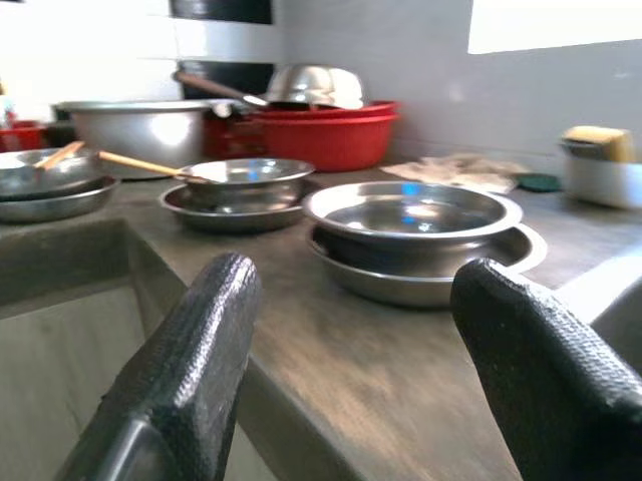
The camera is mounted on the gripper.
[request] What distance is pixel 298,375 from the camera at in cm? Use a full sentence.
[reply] The camera is separated from pixel 298,375 by 20.5 cm.
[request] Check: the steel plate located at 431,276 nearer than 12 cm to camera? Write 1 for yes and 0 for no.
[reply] 0
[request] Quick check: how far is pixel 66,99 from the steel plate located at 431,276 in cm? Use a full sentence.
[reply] A string stretched from pixel 66,99 to the steel plate located at 431,276 would measure 93.0 cm.
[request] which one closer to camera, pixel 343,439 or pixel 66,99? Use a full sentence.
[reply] Between pixel 66,99 and pixel 343,439, the nearer to the camera turns out to be pixel 343,439.
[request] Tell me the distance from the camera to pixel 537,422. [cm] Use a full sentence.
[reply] The camera's distance to pixel 537,422 comes out to 6.8 cm.
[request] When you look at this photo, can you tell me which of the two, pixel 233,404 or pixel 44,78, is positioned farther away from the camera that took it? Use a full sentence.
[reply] Of pixel 233,404 and pixel 44,78, the camera is farther from pixel 44,78.
